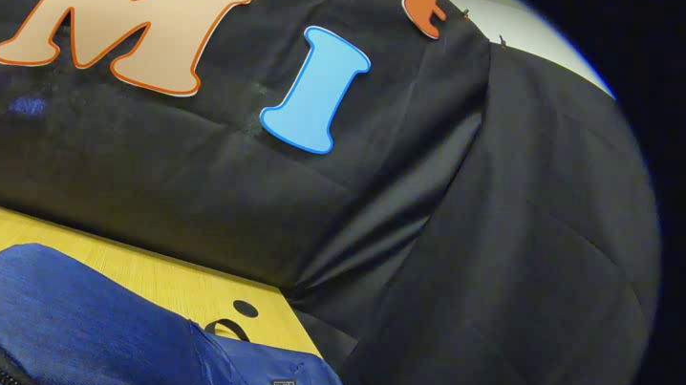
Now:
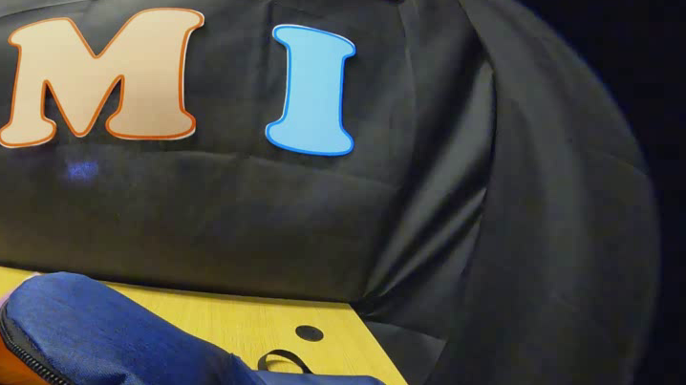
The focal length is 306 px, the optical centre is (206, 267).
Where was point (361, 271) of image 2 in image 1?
[299, 262]
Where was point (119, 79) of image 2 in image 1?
[145, 26]
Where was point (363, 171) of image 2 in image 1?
[331, 173]
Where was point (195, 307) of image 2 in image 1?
[139, 264]
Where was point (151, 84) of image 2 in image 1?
[173, 39]
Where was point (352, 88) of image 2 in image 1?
[350, 99]
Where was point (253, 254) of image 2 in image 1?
[207, 223]
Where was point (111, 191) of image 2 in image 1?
[88, 130]
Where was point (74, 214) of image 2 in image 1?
[40, 145]
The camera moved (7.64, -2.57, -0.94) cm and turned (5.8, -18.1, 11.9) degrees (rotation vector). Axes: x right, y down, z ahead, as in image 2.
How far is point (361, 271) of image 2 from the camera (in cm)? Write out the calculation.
Match in image 1: (299, 262)
Lens distortion: too large to triangulate
Depth: about 55.3 cm
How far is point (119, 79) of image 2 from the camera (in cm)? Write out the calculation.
Match in image 1: (145, 26)
Lens distortion: too large to triangulate
Depth: about 40.0 cm
